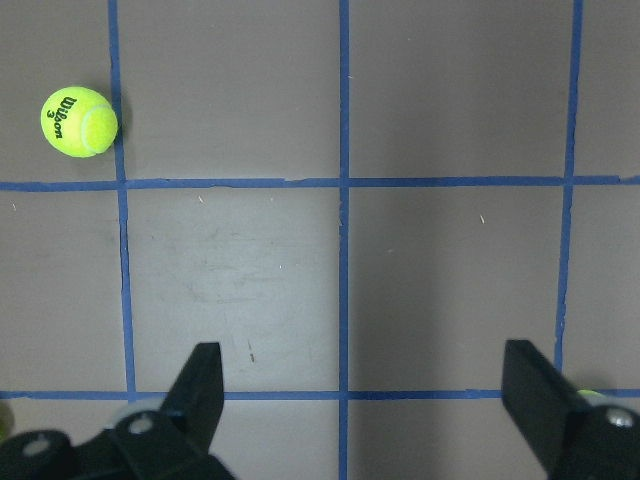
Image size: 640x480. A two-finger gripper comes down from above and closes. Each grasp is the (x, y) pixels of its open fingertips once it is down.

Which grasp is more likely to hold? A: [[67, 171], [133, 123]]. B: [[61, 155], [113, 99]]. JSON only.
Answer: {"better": "B", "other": "slips"}

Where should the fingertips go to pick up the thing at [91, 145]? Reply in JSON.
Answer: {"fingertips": [[75, 166], [91, 79]]}

